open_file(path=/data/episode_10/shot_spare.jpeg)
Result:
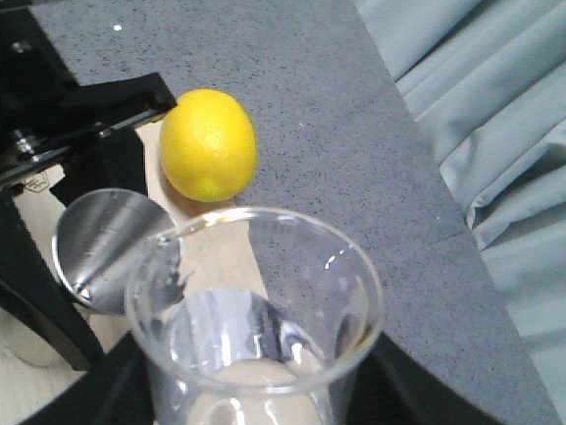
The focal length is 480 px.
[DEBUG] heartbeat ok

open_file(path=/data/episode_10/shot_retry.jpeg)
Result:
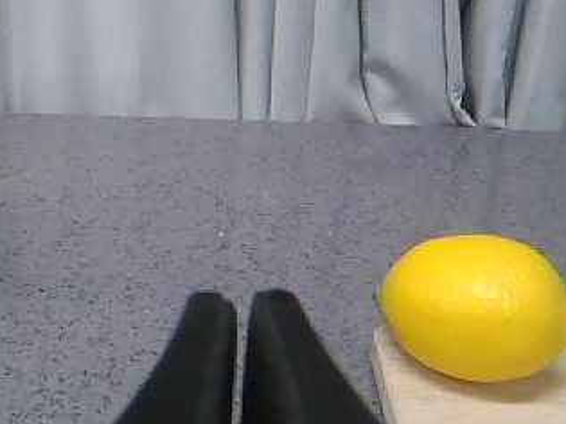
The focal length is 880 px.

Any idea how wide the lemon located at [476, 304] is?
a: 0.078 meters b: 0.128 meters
a
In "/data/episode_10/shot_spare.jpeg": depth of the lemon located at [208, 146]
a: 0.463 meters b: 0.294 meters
b
